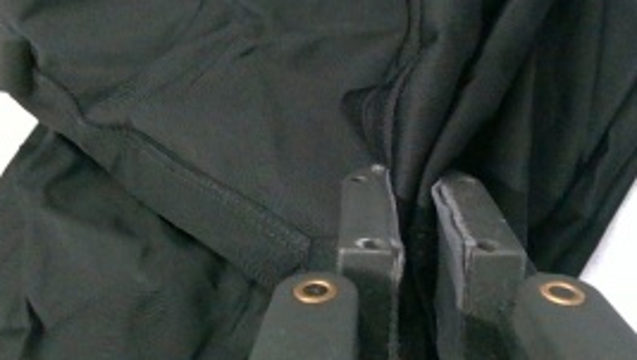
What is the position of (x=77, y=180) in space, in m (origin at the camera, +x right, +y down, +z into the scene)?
(-0.080, 0.000, 0.180)

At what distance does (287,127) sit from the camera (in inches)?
4.92

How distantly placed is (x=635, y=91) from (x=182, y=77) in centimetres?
11.7

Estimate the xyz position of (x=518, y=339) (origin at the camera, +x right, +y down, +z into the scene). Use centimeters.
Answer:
(2.5, 2.0, 6.4)

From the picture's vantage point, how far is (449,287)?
3.06 inches

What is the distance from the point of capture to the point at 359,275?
0.07 m

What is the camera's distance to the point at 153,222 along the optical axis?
156 millimetres

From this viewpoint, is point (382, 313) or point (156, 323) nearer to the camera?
point (382, 313)

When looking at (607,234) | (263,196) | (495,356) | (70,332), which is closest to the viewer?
(495,356)

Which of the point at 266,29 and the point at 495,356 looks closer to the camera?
the point at 495,356

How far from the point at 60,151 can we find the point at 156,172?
0.203ft

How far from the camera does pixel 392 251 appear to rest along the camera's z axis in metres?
0.07

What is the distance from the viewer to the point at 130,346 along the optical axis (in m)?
0.13

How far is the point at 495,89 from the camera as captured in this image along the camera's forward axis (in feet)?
0.31

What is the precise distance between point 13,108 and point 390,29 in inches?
7.45

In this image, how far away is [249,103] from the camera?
0.441 feet

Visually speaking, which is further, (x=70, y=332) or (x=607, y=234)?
(x=70, y=332)

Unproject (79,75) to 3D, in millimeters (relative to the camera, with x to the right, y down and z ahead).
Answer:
(-73, -33, 165)

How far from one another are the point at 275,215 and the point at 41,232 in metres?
0.10

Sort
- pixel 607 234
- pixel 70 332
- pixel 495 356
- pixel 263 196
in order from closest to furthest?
1. pixel 495 356
2. pixel 607 234
3. pixel 263 196
4. pixel 70 332

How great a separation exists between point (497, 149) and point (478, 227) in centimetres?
2.9

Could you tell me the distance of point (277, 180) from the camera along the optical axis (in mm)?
119

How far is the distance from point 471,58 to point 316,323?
60 mm
